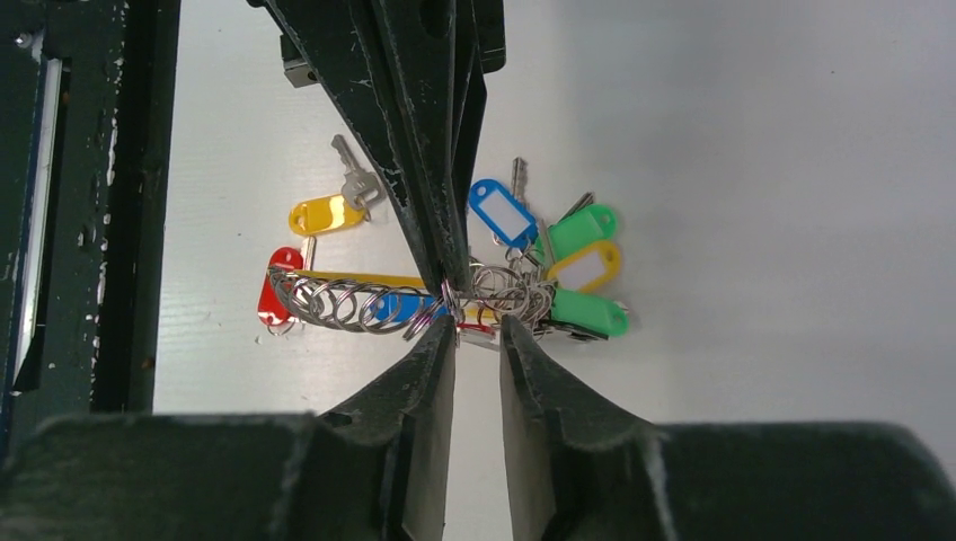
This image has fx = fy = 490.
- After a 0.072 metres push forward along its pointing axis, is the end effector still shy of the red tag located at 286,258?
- Yes.
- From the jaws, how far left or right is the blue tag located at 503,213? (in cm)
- It comes to 1.5 centimetres right.
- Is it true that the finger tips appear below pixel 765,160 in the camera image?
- Yes.
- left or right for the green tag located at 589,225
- Right, I think.
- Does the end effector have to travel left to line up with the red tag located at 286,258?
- Yes.
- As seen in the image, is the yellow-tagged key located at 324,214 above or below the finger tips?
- The yellow-tagged key located at 324,214 appears above the finger tips in the image.
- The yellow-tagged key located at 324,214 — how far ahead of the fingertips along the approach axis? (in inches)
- About 5.2 inches, forward only.
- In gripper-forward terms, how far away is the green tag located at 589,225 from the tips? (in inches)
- The green tag located at 589,225: 4.2 inches.
